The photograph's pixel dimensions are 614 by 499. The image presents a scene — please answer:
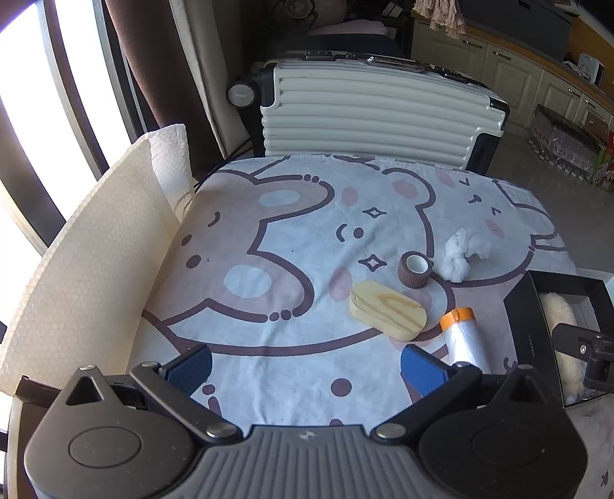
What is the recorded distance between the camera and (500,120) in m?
0.401

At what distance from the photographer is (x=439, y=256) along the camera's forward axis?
38.2 centimetres

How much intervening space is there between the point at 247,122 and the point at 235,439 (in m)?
0.585

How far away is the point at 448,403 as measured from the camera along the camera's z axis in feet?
0.230

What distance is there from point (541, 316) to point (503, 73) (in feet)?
4.507

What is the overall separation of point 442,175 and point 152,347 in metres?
0.573

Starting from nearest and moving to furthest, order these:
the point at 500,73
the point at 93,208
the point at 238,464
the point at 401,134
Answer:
the point at 238,464 < the point at 93,208 < the point at 401,134 < the point at 500,73

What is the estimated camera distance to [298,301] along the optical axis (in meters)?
0.346

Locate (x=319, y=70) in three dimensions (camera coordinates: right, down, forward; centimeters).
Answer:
(2.1, -35.2, 38.4)

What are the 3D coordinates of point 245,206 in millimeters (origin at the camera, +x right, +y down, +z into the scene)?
(-101, -123, 453)

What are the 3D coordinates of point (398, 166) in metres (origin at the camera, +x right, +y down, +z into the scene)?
(0.175, -0.220, 0.497)

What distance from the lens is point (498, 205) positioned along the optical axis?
459 mm

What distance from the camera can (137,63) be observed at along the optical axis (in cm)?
28.8

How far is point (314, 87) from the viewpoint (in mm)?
410

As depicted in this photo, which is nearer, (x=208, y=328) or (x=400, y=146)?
(x=208, y=328)

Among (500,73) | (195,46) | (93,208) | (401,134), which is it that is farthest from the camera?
(500,73)

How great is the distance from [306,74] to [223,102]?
6.08 inches

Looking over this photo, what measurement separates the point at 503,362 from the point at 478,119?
0.440m

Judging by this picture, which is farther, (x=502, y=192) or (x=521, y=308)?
(x=502, y=192)

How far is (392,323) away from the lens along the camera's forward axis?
0.302m

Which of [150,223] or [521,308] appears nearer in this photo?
[521,308]

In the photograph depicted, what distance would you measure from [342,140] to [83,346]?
0.534 meters

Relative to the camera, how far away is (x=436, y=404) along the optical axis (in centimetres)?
7.0
